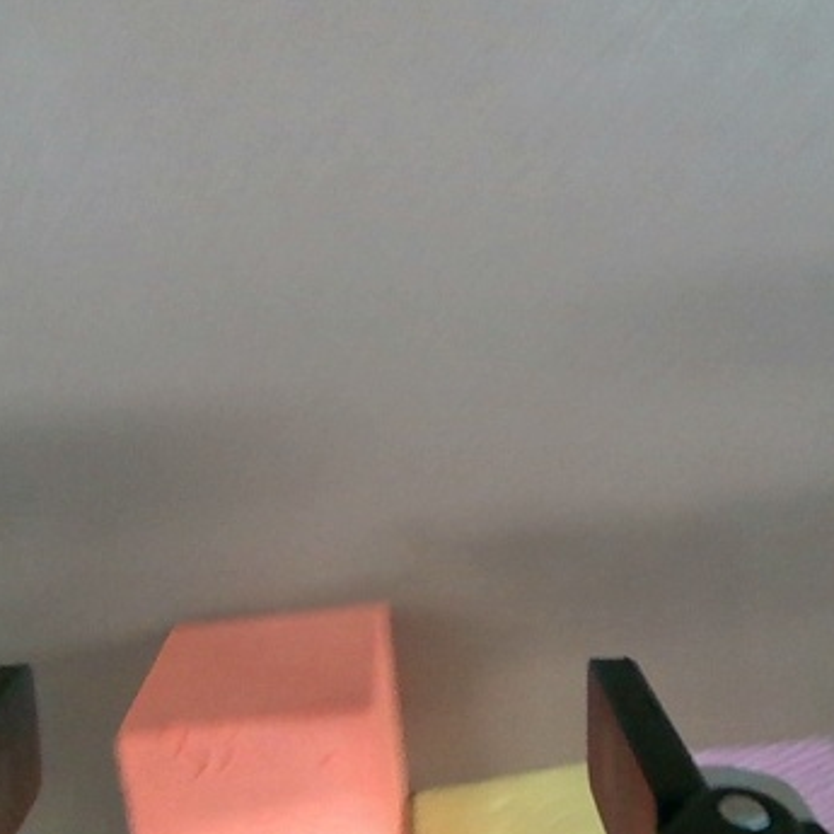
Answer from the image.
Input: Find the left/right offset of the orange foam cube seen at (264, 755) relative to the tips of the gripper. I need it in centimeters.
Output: 1.5 centimeters to the left
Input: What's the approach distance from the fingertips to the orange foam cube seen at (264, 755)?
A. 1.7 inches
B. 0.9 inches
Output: A
